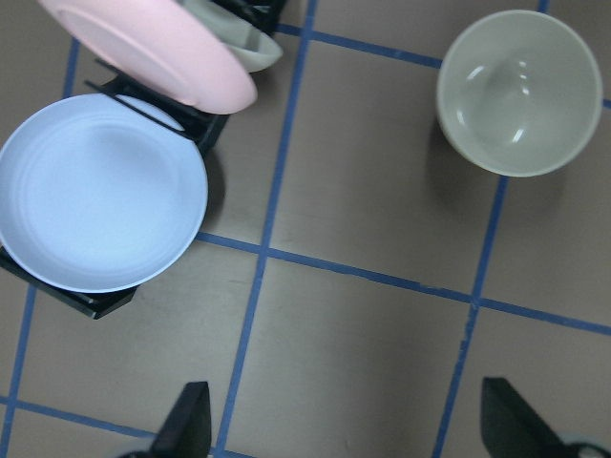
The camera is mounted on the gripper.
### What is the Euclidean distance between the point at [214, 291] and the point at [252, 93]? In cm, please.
22.9 cm

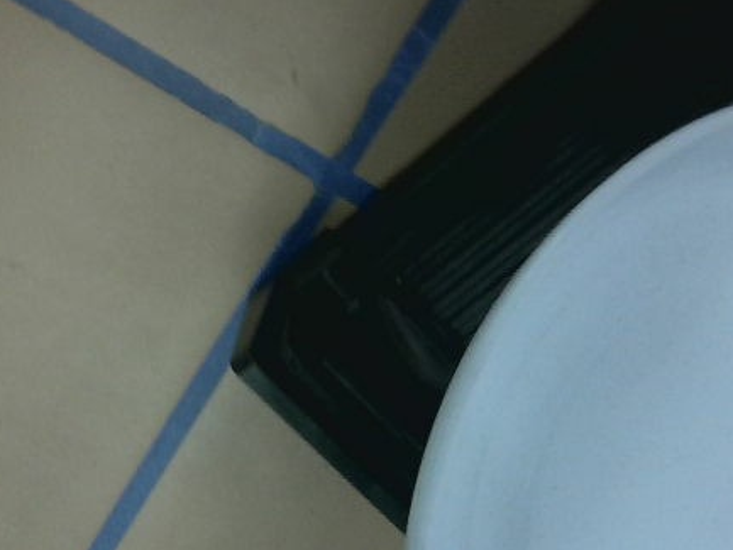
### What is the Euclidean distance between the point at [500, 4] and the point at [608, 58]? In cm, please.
4.0 cm

